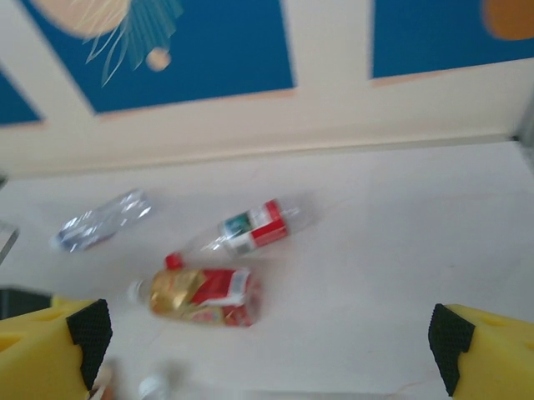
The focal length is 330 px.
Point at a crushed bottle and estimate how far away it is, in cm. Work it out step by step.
Position in the image: (100, 220)
Opposite edges: (96, 208), (110, 237)
Size in pixels = √((110 − 96)² + (237 − 208)²) = 32 px
Physical size ≈ 5.8 cm
Distance = focal length × physical size ÷ size in pixels = 330 × 5.8 ÷ 32 = 59.8 cm
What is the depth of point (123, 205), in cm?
58.8
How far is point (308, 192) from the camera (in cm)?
57.4
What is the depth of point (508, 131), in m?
0.587
